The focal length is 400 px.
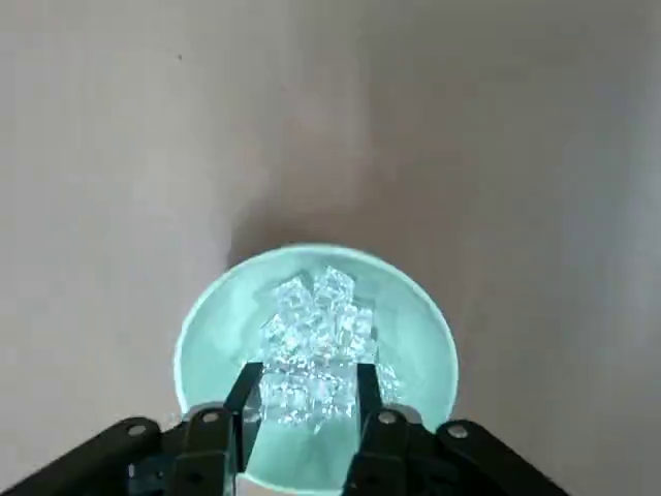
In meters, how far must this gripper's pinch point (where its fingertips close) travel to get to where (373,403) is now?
0.043

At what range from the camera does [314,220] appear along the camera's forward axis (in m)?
0.224

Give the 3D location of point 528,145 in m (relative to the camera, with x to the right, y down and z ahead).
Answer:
(0.105, -0.058, 0.214)

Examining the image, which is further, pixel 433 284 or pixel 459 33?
pixel 433 284

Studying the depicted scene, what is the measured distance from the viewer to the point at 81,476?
8.5cm

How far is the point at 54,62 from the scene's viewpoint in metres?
0.203

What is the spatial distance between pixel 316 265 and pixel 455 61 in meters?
0.127

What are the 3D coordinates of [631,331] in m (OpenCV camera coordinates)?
(0.182, 0.047, 0.241)

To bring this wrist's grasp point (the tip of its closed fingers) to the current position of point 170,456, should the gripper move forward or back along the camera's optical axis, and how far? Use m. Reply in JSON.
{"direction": "back", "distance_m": 0.061}

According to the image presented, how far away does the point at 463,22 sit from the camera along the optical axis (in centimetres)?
19.9

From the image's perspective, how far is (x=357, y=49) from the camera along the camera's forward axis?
20.2cm

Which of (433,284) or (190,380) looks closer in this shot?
(190,380)

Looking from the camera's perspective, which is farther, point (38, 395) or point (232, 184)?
point (38, 395)

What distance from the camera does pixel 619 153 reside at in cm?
21.6

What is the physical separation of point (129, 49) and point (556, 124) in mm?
225

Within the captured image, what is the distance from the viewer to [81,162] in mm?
216

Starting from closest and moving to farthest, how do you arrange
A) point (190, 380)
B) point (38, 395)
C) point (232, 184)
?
point (190, 380), point (232, 184), point (38, 395)

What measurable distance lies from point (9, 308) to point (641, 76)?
376 mm

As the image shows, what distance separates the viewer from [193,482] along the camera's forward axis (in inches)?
2.99

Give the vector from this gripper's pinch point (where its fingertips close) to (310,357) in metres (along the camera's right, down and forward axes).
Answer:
(-0.004, 0.008, 0.071)

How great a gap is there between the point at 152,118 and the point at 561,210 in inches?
9.00

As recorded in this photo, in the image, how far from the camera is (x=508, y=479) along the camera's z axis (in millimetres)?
84

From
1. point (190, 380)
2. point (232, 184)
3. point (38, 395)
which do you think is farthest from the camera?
point (38, 395)

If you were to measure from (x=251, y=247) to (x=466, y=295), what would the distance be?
12.8 centimetres

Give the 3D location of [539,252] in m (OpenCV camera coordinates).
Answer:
(0.119, -0.001, 0.229)

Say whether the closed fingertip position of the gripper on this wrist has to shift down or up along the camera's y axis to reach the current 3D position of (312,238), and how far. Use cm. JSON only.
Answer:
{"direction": "up", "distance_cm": 5.9}

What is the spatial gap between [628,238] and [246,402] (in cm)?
22.9
